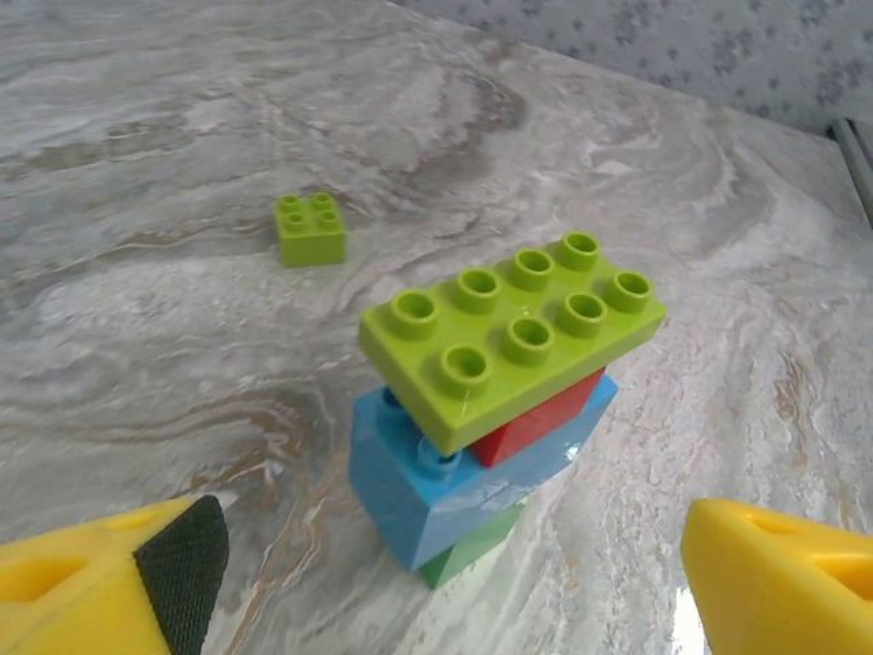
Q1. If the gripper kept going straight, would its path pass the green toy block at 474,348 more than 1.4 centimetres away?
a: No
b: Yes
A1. b

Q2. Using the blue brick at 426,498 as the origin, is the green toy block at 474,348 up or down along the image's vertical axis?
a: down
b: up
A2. b

